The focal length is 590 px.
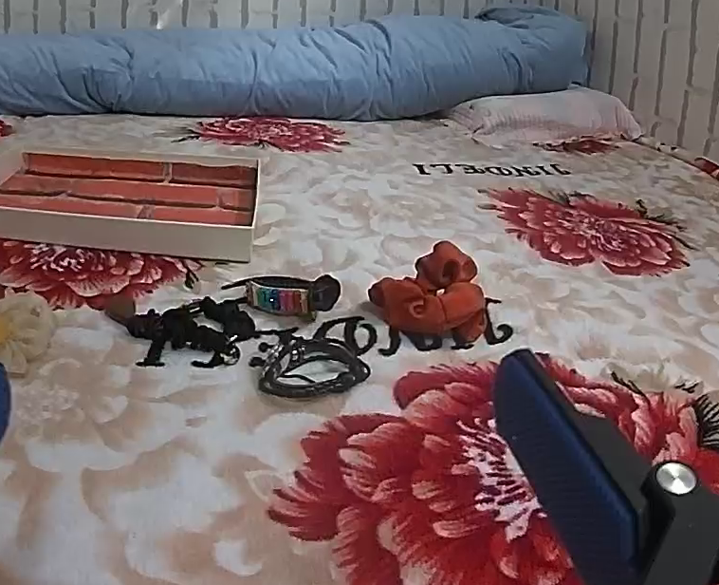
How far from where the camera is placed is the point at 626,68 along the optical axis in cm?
115.2

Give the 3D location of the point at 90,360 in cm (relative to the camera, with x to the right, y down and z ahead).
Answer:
(-17.9, 5.1, 36.6)

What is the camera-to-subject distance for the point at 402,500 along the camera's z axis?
0.935ft

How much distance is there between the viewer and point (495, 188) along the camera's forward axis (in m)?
0.81

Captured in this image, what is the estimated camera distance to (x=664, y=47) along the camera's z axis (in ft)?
3.35

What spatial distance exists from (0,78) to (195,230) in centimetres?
75.3

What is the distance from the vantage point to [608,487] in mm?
82

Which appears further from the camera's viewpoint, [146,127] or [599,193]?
[146,127]

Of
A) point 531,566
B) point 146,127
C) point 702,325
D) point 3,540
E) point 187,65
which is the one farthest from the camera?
point 187,65

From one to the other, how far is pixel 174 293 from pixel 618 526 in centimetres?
44.1

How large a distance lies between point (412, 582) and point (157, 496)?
0.13 meters

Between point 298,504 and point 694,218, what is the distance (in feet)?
2.45

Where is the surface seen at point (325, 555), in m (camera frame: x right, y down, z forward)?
(-0.010, 0.121, 0.249)

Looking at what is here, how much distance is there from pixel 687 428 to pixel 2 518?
38.7cm

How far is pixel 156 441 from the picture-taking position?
11.88 inches

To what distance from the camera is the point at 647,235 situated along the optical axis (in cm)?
69.9

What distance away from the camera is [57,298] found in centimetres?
43.1

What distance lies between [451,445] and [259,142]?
70.1 centimetres

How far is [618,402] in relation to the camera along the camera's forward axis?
14.44 inches

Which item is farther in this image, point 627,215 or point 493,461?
point 627,215

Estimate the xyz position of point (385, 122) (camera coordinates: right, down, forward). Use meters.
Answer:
(0.058, -0.341, 1.160)

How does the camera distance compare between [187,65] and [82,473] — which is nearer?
[82,473]

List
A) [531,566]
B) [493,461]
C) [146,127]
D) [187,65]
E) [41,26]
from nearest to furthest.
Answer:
[531,566]
[493,461]
[146,127]
[187,65]
[41,26]
